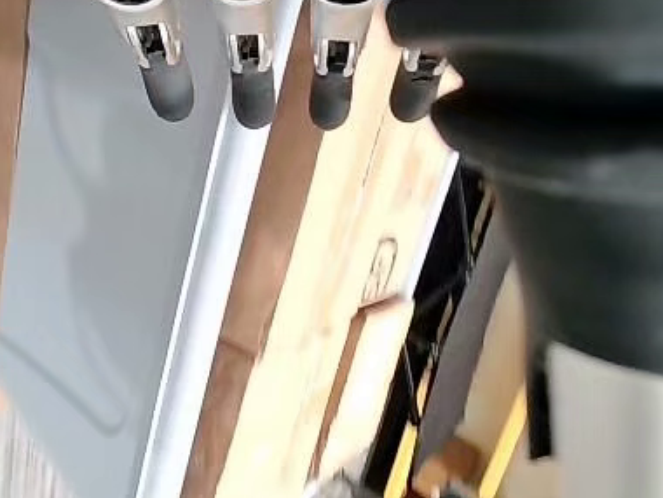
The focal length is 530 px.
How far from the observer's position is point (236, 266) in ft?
1.175

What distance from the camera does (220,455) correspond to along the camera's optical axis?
0.392 meters

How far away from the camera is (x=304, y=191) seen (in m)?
0.333

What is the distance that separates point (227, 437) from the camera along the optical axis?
388mm

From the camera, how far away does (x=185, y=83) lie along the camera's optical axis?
153 millimetres

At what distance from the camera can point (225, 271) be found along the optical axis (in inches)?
12.83

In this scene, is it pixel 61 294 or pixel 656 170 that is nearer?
pixel 656 170

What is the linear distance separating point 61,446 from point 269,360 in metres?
0.223

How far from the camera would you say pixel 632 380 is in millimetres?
78

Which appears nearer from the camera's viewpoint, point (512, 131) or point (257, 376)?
point (512, 131)

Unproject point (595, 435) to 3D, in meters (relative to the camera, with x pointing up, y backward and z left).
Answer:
(-0.033, -0.102, -0.047)

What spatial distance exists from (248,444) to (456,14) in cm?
40.0

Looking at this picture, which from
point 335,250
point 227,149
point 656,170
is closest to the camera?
point 656,170

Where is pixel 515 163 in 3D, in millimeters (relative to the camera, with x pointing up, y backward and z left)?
(11, -68, -23)

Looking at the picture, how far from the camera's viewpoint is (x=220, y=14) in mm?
134

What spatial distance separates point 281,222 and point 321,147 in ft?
0.186

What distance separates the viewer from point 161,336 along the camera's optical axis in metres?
0.348

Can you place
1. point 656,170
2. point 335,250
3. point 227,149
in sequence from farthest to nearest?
1. point 335,250
2. point 227,149
3. point 656,170

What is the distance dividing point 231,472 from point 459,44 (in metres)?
0.404

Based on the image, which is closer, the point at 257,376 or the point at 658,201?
the point at 658,201

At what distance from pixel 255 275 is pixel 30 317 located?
0.872 ft

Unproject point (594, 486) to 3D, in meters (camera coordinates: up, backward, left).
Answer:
(-0.044, -0.107, -0.049)

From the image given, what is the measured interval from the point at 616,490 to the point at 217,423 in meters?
0.327
